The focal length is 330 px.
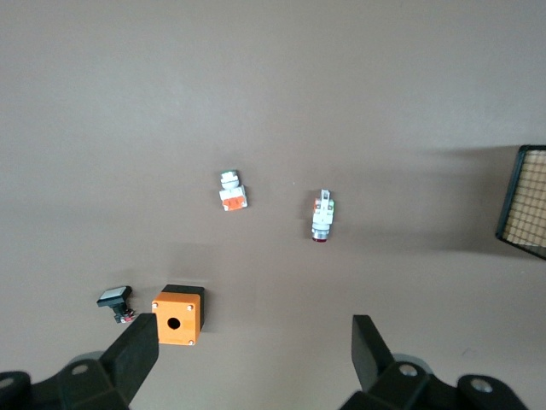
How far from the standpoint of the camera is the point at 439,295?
0.583 metres

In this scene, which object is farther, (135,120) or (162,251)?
(162,251)

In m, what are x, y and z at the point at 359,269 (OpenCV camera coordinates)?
(0.147, 0.106, 0.578)

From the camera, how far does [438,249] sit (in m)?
0.566

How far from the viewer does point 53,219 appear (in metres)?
0.575

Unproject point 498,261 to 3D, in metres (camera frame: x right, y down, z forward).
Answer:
(0.386, 0.092, 0.567)

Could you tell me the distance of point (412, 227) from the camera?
0.560 metres

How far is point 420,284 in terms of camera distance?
580mm

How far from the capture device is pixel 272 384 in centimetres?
63.4

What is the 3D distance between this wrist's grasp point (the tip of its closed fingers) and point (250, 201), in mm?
403

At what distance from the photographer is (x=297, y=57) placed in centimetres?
50.9

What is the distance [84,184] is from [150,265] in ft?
0.584

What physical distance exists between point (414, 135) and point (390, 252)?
0.199 metres

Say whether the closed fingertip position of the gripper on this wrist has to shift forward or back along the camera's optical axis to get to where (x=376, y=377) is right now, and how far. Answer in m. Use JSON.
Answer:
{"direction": "back", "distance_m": 0.050}

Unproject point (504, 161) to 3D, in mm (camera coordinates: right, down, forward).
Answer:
(372, -76, 533)

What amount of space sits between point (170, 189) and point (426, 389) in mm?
519

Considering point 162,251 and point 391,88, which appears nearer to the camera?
point 391,88

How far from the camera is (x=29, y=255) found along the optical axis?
1.936 ft

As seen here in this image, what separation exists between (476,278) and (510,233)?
0.097 meters

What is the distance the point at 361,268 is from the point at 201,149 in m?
0.340

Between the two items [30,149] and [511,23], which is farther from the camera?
[30,149]

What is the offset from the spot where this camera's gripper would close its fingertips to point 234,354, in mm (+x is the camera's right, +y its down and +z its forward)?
(-68, 214, 458)

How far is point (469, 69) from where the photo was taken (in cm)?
50.5

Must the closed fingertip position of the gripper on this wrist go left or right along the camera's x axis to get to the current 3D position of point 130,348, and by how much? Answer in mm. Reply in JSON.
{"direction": "left", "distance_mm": 44}

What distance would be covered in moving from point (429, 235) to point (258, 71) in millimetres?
392
